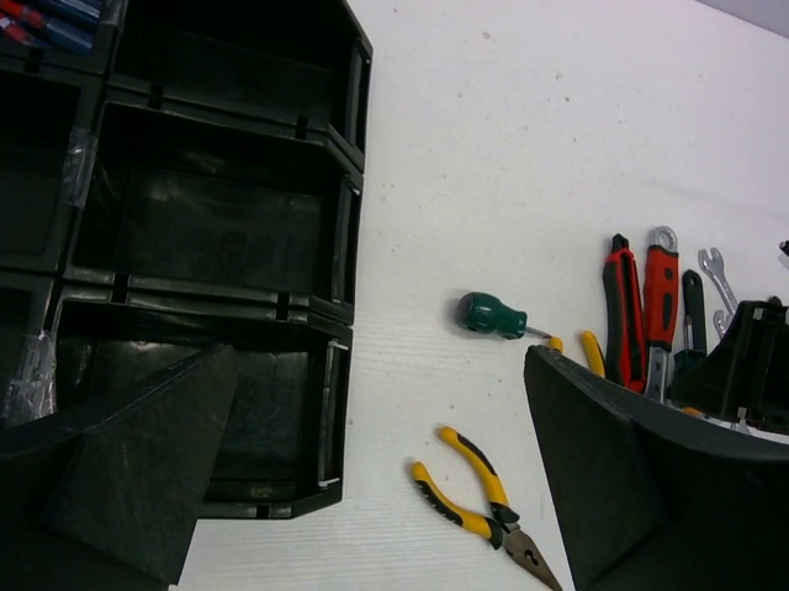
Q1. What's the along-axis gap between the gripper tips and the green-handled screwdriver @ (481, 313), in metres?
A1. 0.155 metres

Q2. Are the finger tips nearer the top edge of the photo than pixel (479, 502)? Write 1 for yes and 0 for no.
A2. 1

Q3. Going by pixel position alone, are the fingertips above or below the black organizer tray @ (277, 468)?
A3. Above

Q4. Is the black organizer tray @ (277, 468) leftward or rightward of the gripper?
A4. Left

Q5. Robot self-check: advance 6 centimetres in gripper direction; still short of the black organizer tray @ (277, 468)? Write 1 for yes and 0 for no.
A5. 0

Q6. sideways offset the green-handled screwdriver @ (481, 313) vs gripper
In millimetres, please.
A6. Right 73 millimetres

